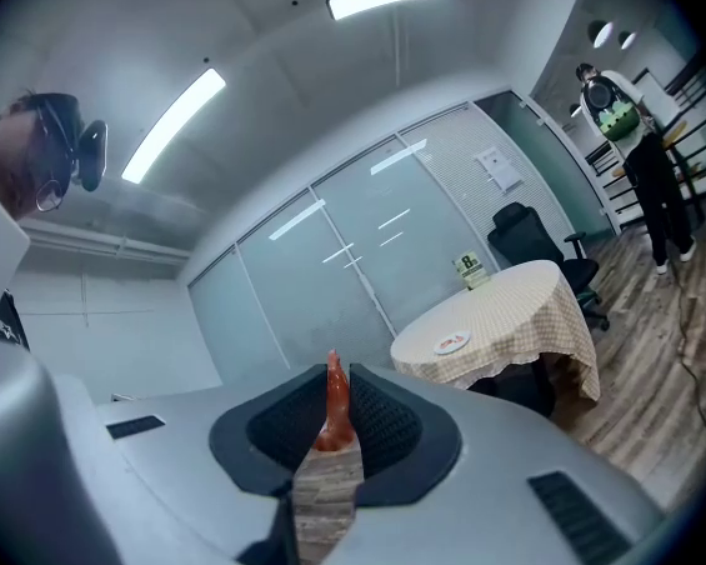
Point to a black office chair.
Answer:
[522, 235]

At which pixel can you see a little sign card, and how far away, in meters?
[471, 269], 1.194 meters

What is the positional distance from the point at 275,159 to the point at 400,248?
69.23 inches

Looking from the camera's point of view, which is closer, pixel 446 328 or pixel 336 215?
pixel 446 328

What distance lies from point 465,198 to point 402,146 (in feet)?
2.628

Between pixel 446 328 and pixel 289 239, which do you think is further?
pixel 289 239

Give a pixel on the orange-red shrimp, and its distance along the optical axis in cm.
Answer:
(334, 409), 10.2 cm

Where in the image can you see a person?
(637, 140)

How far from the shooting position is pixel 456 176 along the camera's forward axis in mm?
1518

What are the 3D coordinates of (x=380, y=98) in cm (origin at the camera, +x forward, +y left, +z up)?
(165.8, -37.2, 217.0)

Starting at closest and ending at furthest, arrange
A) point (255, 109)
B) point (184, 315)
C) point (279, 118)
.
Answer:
point (255, 109)
point (279, 118)
point (184, 315)

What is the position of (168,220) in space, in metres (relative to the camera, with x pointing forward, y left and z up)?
(1.789, 2.491, 0.814)

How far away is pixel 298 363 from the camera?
5.711 ft

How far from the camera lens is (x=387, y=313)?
162.0cm

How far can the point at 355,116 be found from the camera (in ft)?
5.605

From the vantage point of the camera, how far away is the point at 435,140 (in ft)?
5.104

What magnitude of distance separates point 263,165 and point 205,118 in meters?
0.915

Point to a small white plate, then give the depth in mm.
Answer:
[451, 344], 672 mm

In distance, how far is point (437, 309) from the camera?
4.319 ft

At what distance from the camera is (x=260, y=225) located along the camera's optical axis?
6.126ft

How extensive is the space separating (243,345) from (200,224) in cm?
173.6

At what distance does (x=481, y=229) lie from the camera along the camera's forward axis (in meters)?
1.473
